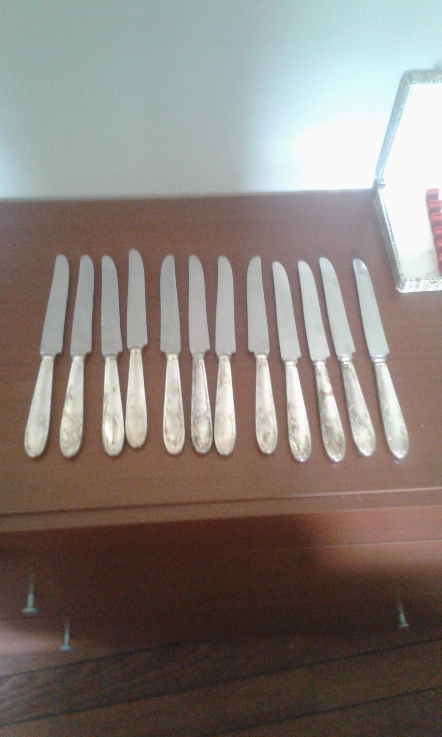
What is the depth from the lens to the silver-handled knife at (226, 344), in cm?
62.8
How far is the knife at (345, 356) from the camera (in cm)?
63.2
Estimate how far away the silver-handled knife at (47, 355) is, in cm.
62.1
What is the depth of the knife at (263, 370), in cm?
63.0
